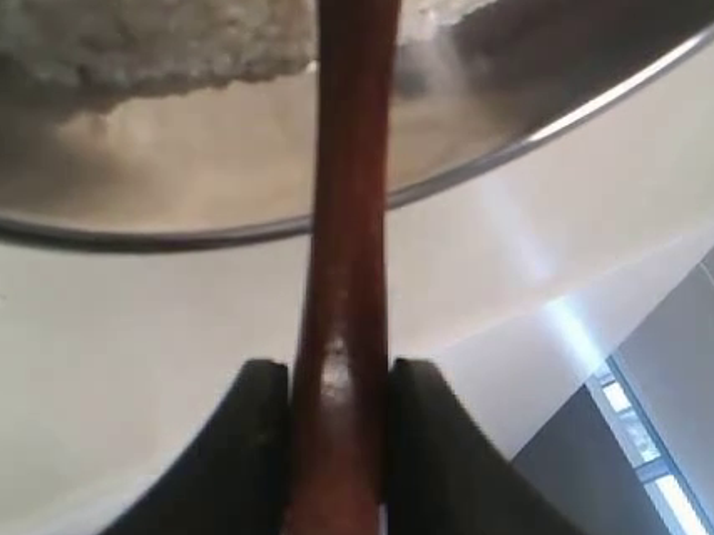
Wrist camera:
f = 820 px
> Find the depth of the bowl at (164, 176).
~109mm
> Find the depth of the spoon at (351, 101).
~92mm
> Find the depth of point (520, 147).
~129mm
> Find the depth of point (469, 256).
~390mm
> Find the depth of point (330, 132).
~94mm
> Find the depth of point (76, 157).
~100mm
